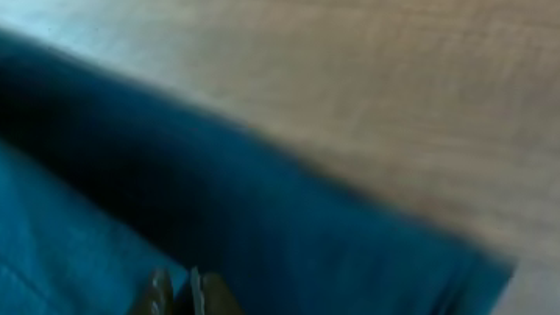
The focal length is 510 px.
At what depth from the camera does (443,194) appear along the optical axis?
19.5 centimetres

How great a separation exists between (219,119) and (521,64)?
11.1cm

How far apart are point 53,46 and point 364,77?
0.140 m

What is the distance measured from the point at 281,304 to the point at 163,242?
0.172 feet

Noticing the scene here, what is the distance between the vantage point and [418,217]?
196 millimetres

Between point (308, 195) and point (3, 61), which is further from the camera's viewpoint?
point (3, 61)

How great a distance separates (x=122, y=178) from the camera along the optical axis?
21.0 centimetres

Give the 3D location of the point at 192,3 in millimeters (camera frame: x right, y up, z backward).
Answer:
(-37, 66, -209)

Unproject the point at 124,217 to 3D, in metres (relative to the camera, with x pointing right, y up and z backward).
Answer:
(-0.066, -0.025, -0.209)

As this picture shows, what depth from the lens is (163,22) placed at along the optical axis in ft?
0.693

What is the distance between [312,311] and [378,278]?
27 mm

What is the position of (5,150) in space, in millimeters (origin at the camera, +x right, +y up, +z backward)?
(-127, 3, -218)

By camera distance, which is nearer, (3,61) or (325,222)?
(325,222)

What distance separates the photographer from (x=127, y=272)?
0.678 ft

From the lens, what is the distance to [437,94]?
195mm

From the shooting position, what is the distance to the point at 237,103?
20.6 cm

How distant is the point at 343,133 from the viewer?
20.0 centimetres

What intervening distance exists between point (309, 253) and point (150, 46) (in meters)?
0.108

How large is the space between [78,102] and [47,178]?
0.037 metres

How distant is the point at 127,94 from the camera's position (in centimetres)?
21.2
